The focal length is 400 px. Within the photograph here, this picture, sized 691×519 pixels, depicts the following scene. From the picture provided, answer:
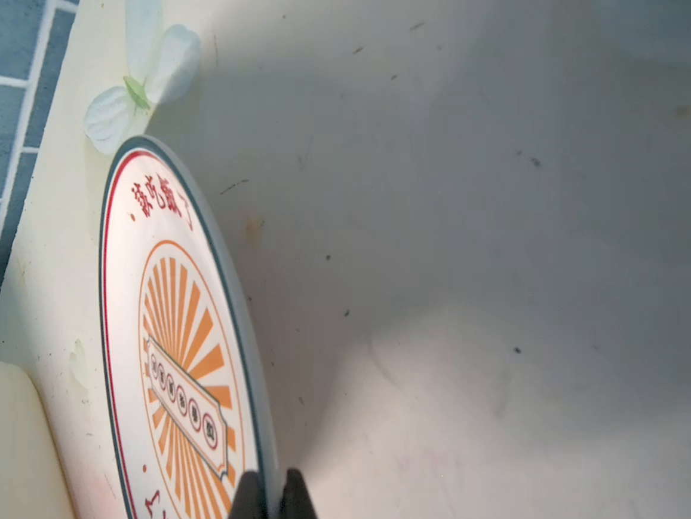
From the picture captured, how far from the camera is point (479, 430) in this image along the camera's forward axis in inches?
4.41

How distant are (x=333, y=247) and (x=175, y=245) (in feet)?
0.186

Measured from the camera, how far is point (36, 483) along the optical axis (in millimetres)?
271

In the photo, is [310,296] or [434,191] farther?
[310,296]

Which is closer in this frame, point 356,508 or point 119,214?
point 356,508

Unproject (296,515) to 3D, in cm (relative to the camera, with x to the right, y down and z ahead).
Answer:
(-1.0, 4.6, 7.7)

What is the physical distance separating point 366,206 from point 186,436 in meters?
0.109

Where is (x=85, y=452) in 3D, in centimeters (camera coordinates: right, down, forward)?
(-19.5, 13.7, 27.1)

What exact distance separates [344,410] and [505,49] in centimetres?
10.3

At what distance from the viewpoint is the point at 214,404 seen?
13.1 cm

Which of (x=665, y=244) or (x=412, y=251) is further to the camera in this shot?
(x=412, y=251)

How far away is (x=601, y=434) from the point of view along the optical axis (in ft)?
0.323

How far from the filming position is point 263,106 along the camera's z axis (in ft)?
0.472

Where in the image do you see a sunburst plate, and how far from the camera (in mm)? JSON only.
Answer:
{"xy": [180, 320], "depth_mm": 147}

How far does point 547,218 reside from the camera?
3.93 inches

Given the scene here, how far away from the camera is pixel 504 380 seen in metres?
0.108

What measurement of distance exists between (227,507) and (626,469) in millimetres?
107

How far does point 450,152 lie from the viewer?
0.109 meters
